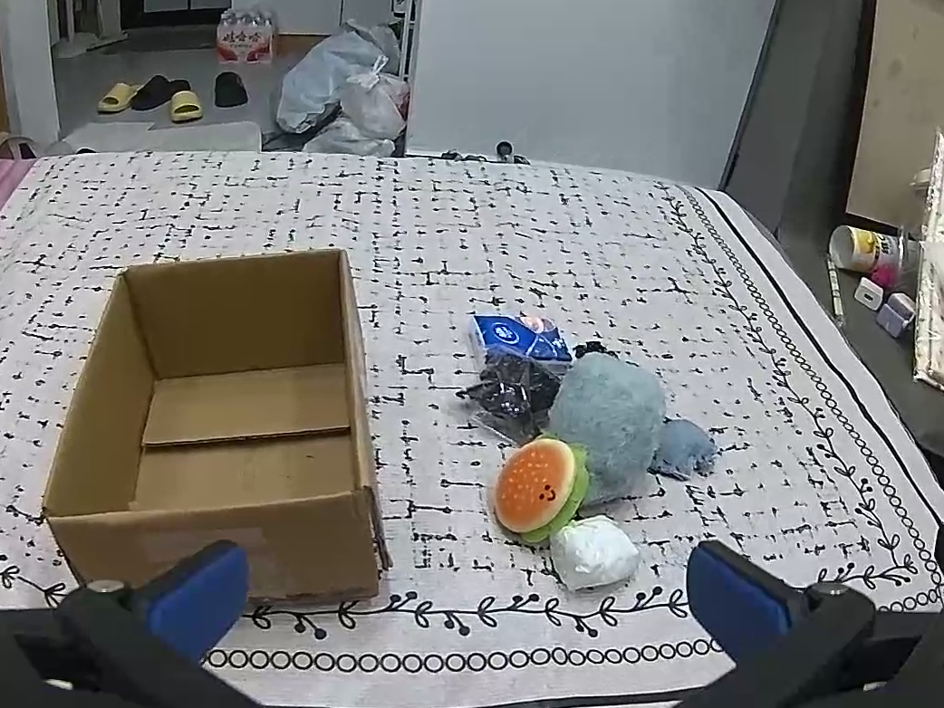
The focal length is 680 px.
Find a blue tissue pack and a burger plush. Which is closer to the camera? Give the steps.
Blue tissue pack: pixel (532, 339), depth ≈ 52.4 cm
Burger plush: pixel (542, 485), depth ≈ 38.1 cm
Depths: 38.1 < 52.4
Closer: burger plush
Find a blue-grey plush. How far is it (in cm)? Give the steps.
Position in the image: (607, 407)
Edges: (550, 410), (655, 452)
Apparent span = √((655 − 550)² + (452 − 410)²) = 113 px
Real span ≈ 7.0 cm
Distance = focal length × real span / apparent span = 680 × 7.0 / 113 = 42.1 cm
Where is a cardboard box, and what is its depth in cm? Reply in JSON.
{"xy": [219, 412], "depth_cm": 43.1}
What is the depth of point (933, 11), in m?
0.700
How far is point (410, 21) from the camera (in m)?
1.619
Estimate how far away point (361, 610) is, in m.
0.348
